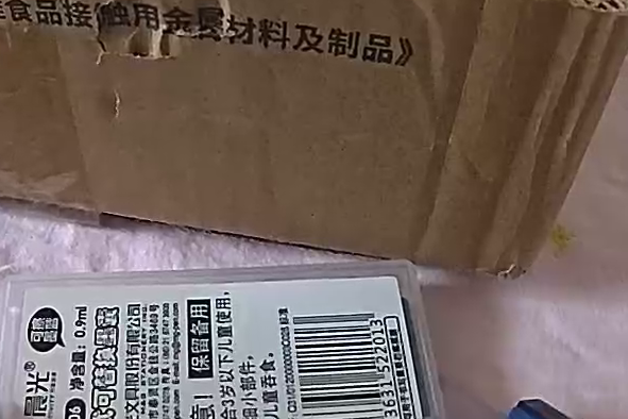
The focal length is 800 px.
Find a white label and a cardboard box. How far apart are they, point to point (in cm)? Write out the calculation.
White label: pixel (274, 385), depth ≈ 14.8 cm
Cardboard box: pixel (120, 54), depth ≈ 13.7 cm
Gap in the image plane ≈ 6.6 cm
Depth gap = 14.8 - 13.7 = 1.1 cm
Distance = √(gap in the image plane² + depth gap²) = √(6.6² + 1.1²) = 6.7 cm
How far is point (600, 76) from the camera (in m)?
0.12
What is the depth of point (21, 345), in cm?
15.2
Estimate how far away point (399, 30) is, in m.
0.12
